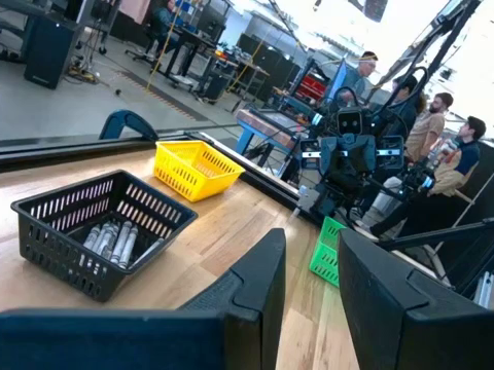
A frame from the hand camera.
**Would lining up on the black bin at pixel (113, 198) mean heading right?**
No.

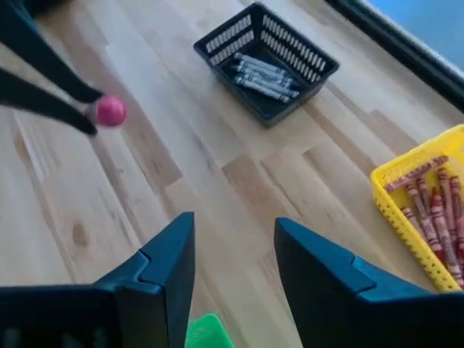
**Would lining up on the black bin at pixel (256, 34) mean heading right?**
Yes.

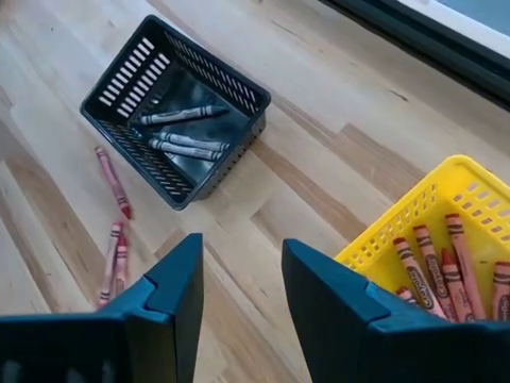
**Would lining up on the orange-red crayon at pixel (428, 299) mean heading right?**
Yes.

